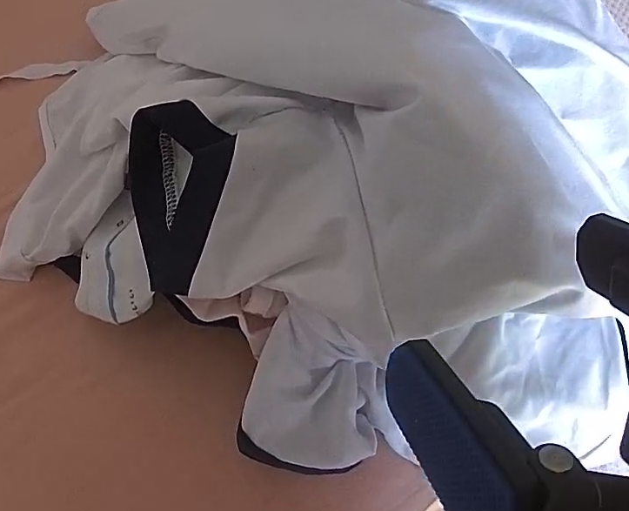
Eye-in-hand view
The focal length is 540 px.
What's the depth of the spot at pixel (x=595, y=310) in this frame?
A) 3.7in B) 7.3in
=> B
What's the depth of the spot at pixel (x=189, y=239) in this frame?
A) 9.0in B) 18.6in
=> A
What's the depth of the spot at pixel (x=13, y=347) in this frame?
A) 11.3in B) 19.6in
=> A
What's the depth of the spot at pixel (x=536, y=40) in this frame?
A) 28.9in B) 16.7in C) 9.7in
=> C
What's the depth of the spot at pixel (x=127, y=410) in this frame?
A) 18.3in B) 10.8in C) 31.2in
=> B
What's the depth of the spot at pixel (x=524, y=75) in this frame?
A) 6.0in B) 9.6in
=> B
